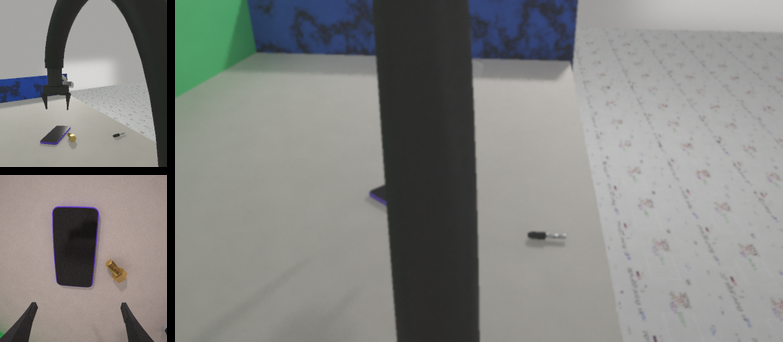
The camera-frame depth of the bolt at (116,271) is 20.6cm.
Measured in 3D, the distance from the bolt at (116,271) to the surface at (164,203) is 16.1cm.
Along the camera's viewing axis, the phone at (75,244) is 19.7cm out.
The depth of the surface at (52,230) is 19.6cm.
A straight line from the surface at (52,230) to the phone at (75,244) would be 4.9cm long.
